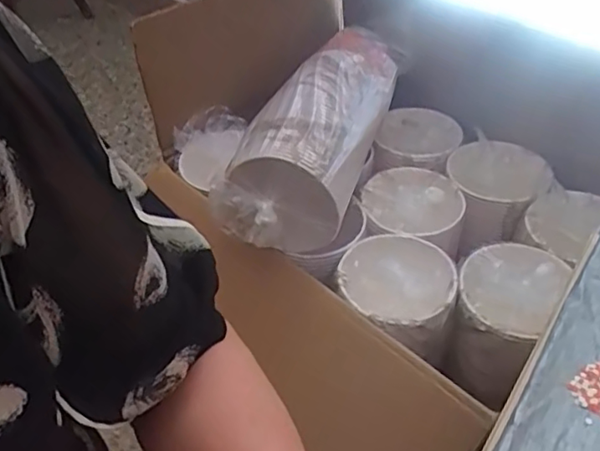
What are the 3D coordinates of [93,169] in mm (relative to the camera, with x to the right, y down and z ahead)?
(-95, -26, 265)

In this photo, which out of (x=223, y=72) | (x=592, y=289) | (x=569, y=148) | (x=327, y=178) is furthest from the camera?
(x=223, y=72)

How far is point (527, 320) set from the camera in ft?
2.455

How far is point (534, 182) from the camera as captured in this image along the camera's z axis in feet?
2.964

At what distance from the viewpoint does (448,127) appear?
990 mm

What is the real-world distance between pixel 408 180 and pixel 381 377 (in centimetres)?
34.5

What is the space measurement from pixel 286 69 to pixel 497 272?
764 millimetres

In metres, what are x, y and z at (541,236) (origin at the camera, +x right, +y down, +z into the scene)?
(0.348, 0.016, 0.833)

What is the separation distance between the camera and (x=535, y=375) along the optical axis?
0.463m

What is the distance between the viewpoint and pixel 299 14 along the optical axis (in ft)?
4.095

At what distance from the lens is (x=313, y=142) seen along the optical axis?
0.732 m

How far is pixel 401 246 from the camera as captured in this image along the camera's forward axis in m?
0.827

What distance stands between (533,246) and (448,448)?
1.071ft

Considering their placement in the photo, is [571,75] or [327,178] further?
[571,75]

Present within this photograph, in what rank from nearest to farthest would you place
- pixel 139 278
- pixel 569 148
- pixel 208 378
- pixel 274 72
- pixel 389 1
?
pixel 139 278 < pixel 208 378 < pixel 389 1 < pixel 569 148 < pixel 274 72

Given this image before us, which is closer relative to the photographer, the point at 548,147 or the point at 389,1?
the point at 389,1

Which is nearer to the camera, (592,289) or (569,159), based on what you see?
(592,289)

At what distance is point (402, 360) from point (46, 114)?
554mm

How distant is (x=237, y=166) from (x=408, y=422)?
1.261ft

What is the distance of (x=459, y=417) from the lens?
66.0 centimetres

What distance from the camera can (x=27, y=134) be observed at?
0.247 metres

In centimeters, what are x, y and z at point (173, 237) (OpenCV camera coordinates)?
(-7.8, 0.8, 35.9)

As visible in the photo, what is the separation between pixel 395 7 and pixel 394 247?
40.9cm
